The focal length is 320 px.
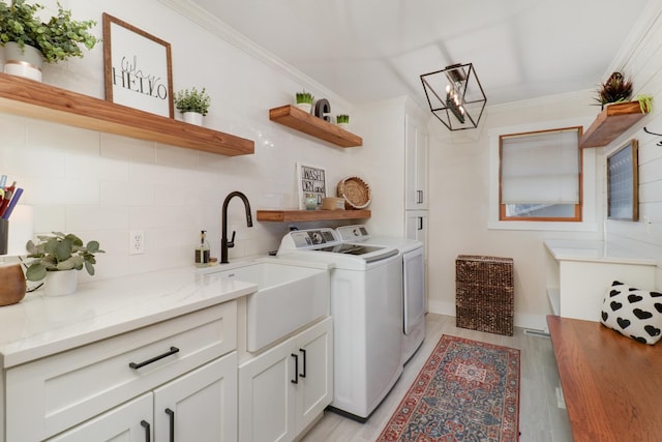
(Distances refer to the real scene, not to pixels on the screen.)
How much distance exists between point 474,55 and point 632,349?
2090mm

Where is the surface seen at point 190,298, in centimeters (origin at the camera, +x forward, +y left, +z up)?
(116, 51, -28)

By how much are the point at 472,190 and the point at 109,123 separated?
11.3 ft

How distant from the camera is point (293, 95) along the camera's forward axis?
264 centimetres

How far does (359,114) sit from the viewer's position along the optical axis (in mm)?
3508

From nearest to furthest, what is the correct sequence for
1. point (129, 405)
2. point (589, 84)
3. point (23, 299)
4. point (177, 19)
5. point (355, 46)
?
1. point (129, 405)
2. point (23, 299)
3. point (177, 19)
4. point (355, 46)
5. point (589, 84)

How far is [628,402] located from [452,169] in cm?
292

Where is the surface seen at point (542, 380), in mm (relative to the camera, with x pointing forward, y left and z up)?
(2328, -1549, -1166)

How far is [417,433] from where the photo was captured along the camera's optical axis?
1803 mm

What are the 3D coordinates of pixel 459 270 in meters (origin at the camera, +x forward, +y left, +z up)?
(3.33, -1.35, -0.52)

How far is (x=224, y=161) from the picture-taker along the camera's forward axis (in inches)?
80.4

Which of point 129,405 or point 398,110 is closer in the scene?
point 129,405

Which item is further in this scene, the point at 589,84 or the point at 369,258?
the point at 589,84

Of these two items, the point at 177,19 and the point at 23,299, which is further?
the point at 177,19

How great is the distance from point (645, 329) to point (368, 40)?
232 centimetres

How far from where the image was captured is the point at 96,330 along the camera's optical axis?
33.5 inches

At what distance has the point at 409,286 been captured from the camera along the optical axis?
2479 mm

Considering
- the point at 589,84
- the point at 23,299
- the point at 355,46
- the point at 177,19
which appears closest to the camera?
the point at 23,299

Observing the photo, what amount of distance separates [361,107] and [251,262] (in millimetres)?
2263

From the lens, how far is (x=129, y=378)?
3.14 ft

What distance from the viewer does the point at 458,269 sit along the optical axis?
3340 millimetres

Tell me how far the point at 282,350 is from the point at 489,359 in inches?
77.6

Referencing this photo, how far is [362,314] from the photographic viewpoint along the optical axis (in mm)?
1865
